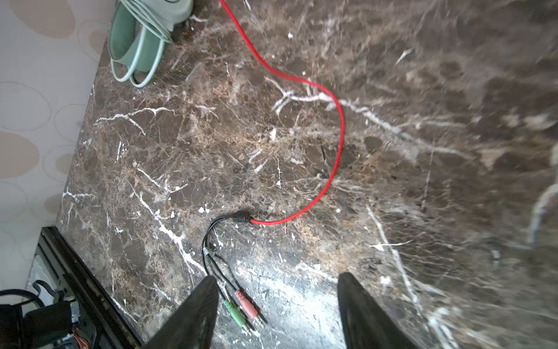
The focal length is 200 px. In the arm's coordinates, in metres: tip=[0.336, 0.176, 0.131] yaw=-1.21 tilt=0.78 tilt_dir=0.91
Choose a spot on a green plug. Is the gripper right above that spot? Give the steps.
Green plug: pixel (235, 311)
Going straight down, the gripper lands at: (330, 244)
Error right in the picture ≈ -0.116 m
Error up in the picture ≈ -0.078 m
Picture right, in the arm's axes = (cos(yaw), sin(yaw)) = (cos(-1.21), sin(-1.21)) = (0.353, -0.936)
Picture up, in the arm's axes = (-sin(yaw), cos(yaw)) = (0.936, 0.353)
Move = error right × picture right + error up × picture up = -0.116 × (0.353, -0.936) + (-0.078) × (0.936, 0.353) = (-0.114, 0.081) m
New position = tip + move = (0.336, 0.176) + (-0.114, 0.081) = (0.222, 0.257) m
Length of the move = √((-0.114)² + 0.081²) = 0.140 m
Lined up (within 0.02 m)? 0.140 ≥ 0.02, so no
